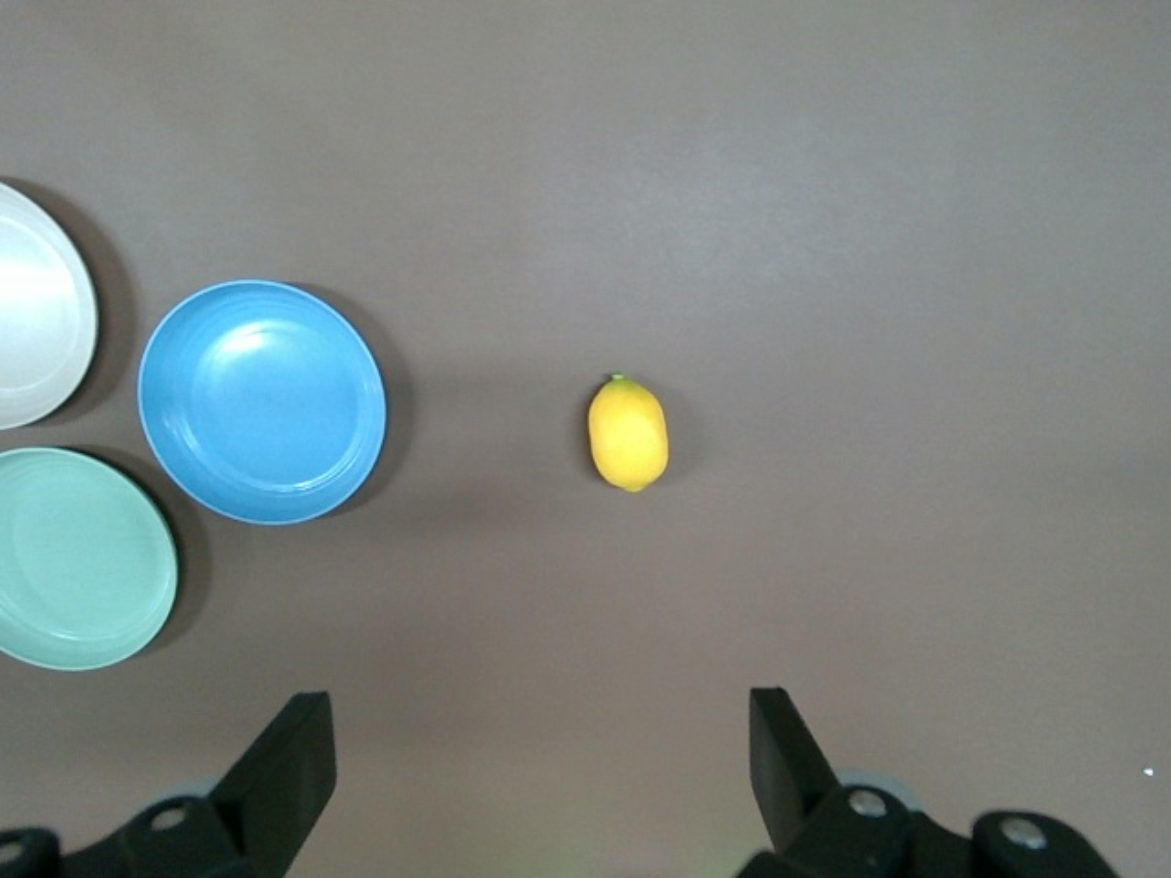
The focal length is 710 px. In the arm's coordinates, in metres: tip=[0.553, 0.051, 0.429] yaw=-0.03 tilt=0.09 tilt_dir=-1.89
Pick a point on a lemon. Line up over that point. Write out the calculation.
Lemon: pixel (628, 425)
Going straight down, the gripper lands at: (585, 409)
Gap right in the picture: about 0.034 m
Gap up in the picture: about -0.003 m
Picture right, in the arm's axes = (cos(yaw), sin(yaw)) = (cos(-0.03), sin(-0.03)) = (1.000, -0.030)
Picture up, in the arm's axes = (-sin(yaw), cos(yaw)) = (0.030, 1.000)
Move = gap right * picture right + gap up * picture up = 0.034 * (1.000, -0.030) + (-0.003) * (0.030, 1.000) = (0.034, -0.004) m
Goal = tip + move = (0.553, 0.051) + (0.034, -0.004) = (0.587, 0.047) m
Distance to move = sqrt(0.034^2 + (-0.004)^2) = 0.034 m
Already lined up (within 0.02 m)? 0.034 >= 0.02, so no
